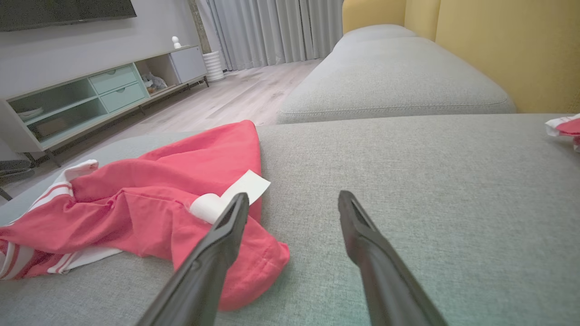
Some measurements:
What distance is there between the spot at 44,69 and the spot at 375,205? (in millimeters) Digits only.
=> 2586
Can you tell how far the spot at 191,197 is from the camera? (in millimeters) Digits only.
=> 174
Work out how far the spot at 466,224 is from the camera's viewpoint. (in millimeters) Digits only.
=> 157
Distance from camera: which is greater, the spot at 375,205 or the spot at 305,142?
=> spot at 305,142
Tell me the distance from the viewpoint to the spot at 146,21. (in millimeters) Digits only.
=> 2386
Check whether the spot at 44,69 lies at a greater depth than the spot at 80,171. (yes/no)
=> Yes
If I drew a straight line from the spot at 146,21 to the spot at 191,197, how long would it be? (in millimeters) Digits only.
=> 3226
